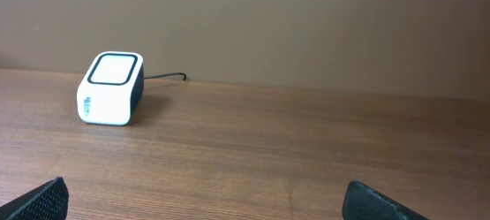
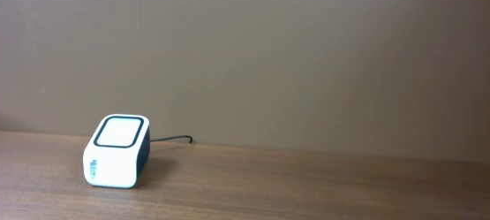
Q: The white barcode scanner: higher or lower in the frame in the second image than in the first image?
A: Lower.
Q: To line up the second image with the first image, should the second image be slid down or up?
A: Up.
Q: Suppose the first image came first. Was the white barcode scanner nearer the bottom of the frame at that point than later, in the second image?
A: No.
